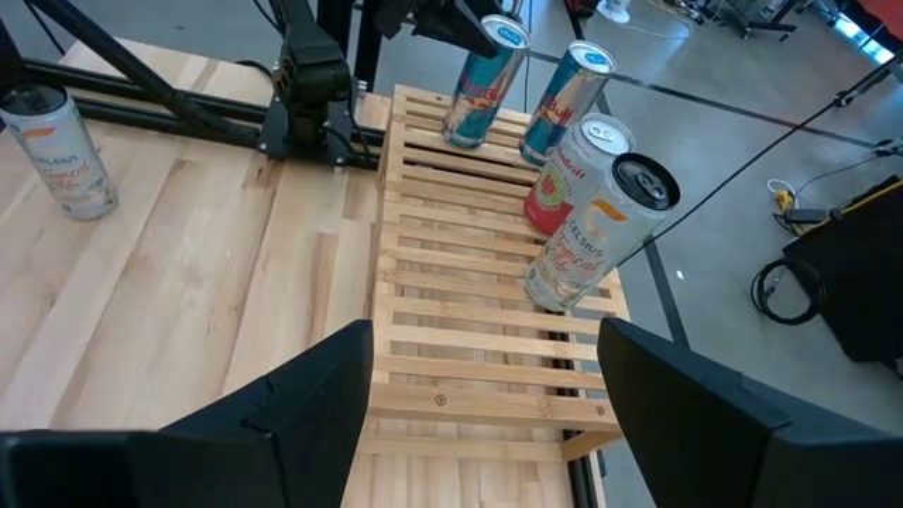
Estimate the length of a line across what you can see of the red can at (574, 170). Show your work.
True size ≈ 12.6 cm
Edge pixels: (532, 223), (615, 120)
Size in pixels = √((615 − 532)² + (223 − 120)²) = 132 px
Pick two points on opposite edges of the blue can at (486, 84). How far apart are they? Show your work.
True size ≈ 4.9 cm
Edge pixels: (461, 74), (506, 92)
Size in pixels = √((506 − 461)² + (92 − 74)²) = 48 px
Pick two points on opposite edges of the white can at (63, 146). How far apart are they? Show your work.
True size ≈ 6.0 cm
Edge pixels: (34, 166), (86, 131)
Size in pixels = √((86 − 34)² + (166 − 131)²) = 63 px
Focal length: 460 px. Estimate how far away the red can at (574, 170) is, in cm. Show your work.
Distance = focal length × true size ÷ size in pixels = 460 × 12.6 ÷ 132 = 43.9 cm
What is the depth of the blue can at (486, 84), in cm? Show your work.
Distance = focal length × true size ÷ size in pixels = 460 × 4.9 ÷ 48 = 47.0 cm
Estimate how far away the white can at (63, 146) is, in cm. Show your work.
Distance = focal length × true size ÷ size in pixels = 460 × 6.0 ÷ 63 = 43.8 cm
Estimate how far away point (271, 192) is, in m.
0.630
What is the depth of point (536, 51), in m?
2.741
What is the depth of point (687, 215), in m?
2.214
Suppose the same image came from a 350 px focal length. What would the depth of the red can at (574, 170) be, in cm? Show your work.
Distance = focal length × true size ÷ size in pixels = 350 × 12.6 ÷ 132 = 33.4 cm
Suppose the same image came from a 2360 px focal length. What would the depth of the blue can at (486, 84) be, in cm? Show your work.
Distance = focal length × true size ÷ size in pixels = 2360 × 4.9 ÷ 48 = 240.9 cm
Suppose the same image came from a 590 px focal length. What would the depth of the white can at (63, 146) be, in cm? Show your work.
Distance = focal length × true size ÷ size in pixels = 590 × 6.0 ÷ 63 = 56.2 cm
